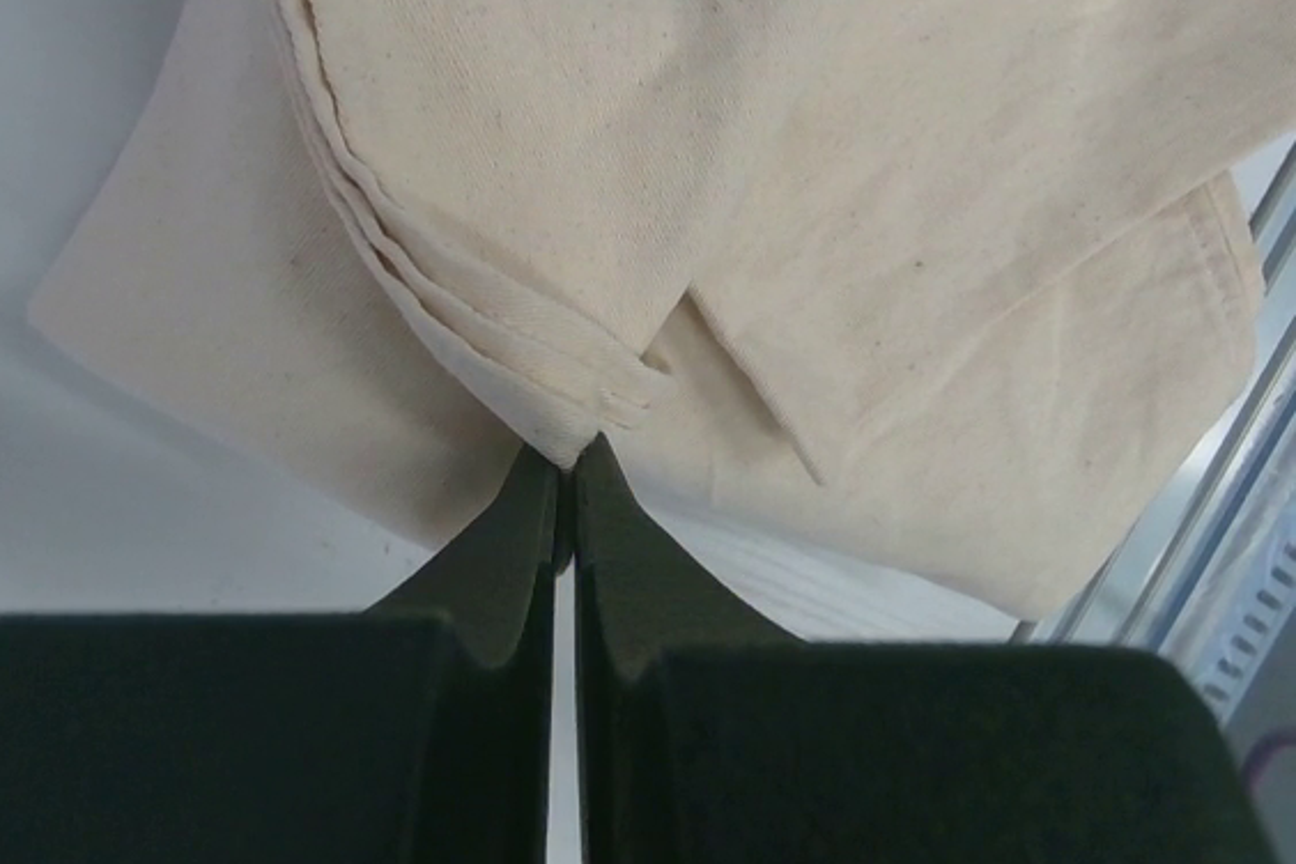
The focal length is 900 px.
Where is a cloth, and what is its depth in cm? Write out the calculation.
Pixel: (860, 253)
Edges: (99, 199), (1232, 199)
Apparent span = 1232 - 99 = 1133 px
Real span ~ 25.9 cm
Depth = focal length * real span / apparent span = 900 * 25.9 / 1133 = 20.6 cm
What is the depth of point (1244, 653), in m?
0.360
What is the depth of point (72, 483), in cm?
19.3
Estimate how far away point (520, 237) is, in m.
0.137
